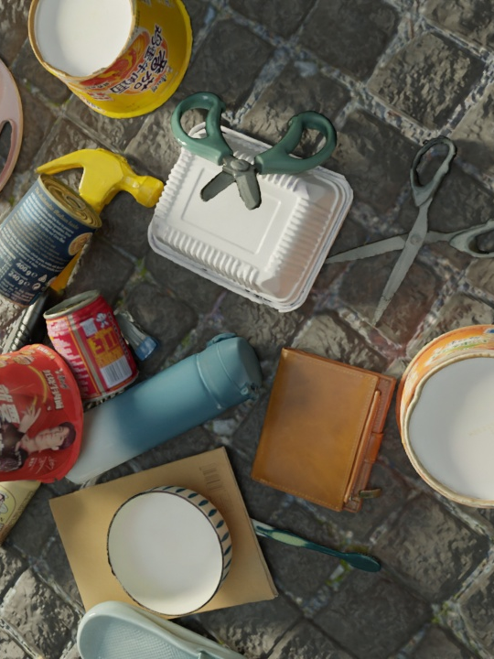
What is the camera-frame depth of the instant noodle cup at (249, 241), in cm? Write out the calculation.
Opposite edges: (166, 181), (328, 253)
Real size across the line of sight ~ 16.4 cm
Size in pixels = sqrt((328 - 166)**2 + (253 - 181)**2) = 177 px
Focal length ~ 840 px
Distance = focal length * real size / size in pixels = 840 * 16.4 / 177 = 77.8 cm
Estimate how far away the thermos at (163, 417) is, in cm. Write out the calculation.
Opposite edges: (67, 474), (261, 369)
Real size across the line of sight ~ 21.5 cm
Size in pixels = sqrt((261 - 67)**2 + (474 - 369)**2) = 221 px
Distance = focal length * real size / size in pixels = 840 * 21.5 / 221 = 81.7 cm
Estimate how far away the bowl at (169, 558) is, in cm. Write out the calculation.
Opposite edges: (169, 485), (169, 616)
Real size across the line of sight ~ 12.3 cm
Size in pixels = 616 - 485 = 131 px
Distance = focal length * real size / size in pixels = 840 * 12.3 / 131 = 78.9 cm
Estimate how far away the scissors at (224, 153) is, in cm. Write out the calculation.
Opposite edges: (170, 118), (335, 148)
Real size across the line of sight ~ 14.6 cm
Size in pixels = sqrt((335 - 170)**2 + (148 - 118)**2) = 168 px
Distance = focal length * real size / size in pixels = 840 * 14.6 / 168 = 73.0 cm
